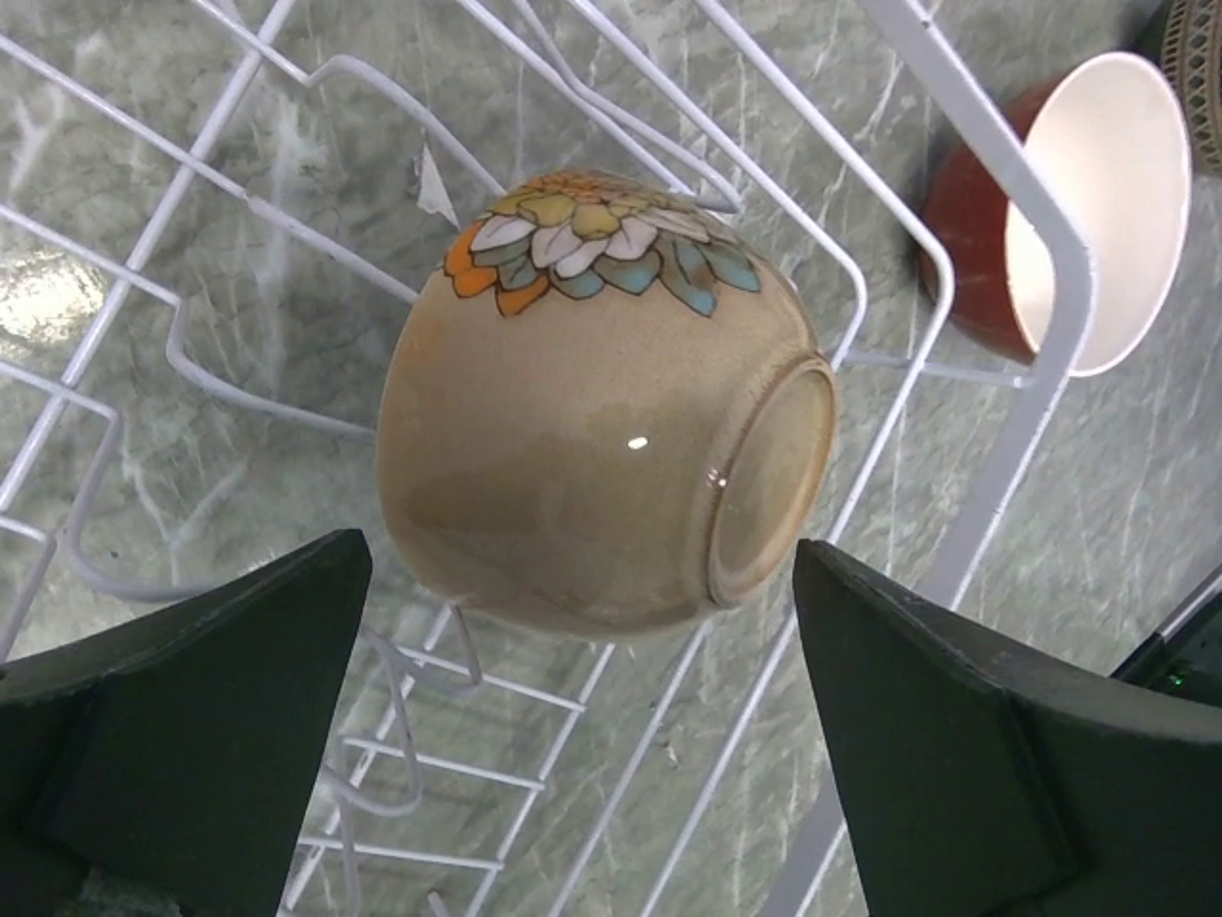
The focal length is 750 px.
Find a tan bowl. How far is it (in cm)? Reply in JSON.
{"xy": [608, 419], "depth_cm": 13.3}
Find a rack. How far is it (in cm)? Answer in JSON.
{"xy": [413, 669], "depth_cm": 23.7}
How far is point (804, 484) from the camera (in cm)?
17.9
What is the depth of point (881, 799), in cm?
10.1
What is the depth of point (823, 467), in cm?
18.2
